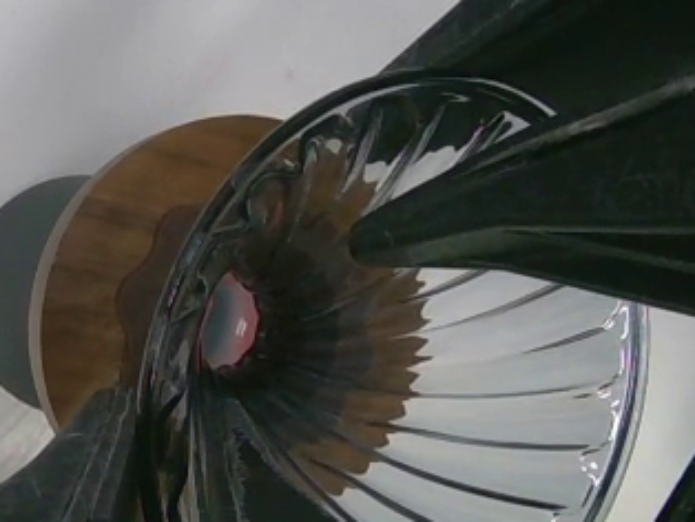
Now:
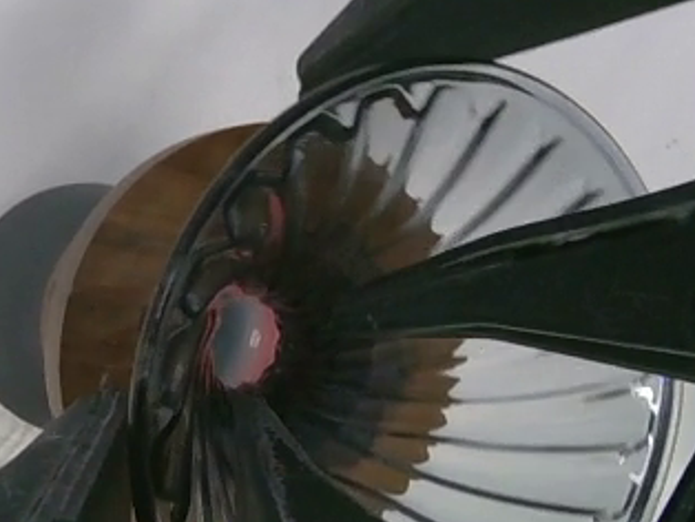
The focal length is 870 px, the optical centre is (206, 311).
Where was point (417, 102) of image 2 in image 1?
moved
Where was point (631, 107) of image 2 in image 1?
hidden
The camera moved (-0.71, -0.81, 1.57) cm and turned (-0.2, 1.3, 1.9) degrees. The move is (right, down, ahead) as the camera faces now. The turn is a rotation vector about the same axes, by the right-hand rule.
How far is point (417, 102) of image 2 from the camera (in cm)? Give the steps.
Match in image 1: it moved, so can't triangulate
Estimated depth ≈ 14.1 cm
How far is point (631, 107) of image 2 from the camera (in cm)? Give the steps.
Match in image 1: hidden, so can't triangulate
Estimated depth ≈ 43.5 cm
